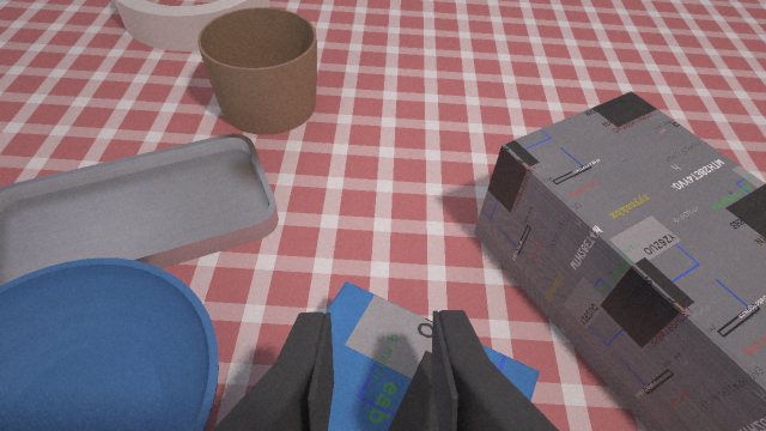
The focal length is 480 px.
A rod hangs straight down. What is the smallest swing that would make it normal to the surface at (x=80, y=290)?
about 51 degrees

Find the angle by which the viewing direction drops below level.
about 50 degrees

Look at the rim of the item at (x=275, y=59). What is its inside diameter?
about 2 in

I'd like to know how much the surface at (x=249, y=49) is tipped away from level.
about 86 degrees

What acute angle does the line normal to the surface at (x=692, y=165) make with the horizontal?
about 90 degrees

